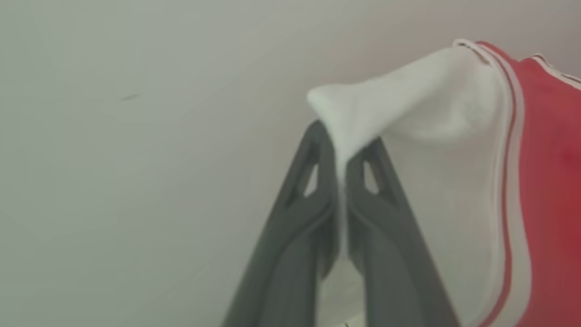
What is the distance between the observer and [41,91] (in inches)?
13.52

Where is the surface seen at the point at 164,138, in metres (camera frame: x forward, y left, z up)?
(0.375, 0.093, 0.020)

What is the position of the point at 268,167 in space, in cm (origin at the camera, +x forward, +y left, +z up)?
(40.2, 1.7, -0.3)

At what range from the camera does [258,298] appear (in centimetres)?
6.7

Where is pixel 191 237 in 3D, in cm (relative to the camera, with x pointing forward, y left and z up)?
(42.0, 8.0, -6.0)

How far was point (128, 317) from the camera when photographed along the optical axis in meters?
0.426

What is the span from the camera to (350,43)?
341mm

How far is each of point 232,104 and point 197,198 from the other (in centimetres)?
9.0

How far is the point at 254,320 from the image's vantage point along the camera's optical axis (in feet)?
0.214

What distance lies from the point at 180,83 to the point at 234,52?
45 mm

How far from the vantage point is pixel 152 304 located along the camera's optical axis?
1.410 ft

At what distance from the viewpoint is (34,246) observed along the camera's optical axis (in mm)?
390

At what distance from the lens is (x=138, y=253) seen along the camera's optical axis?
1.357ft

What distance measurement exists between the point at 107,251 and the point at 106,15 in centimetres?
18.9

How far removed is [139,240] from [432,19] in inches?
11.43

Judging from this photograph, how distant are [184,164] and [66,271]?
0.120 m

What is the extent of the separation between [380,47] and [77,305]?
0.309 m

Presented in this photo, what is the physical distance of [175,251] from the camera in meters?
0.421
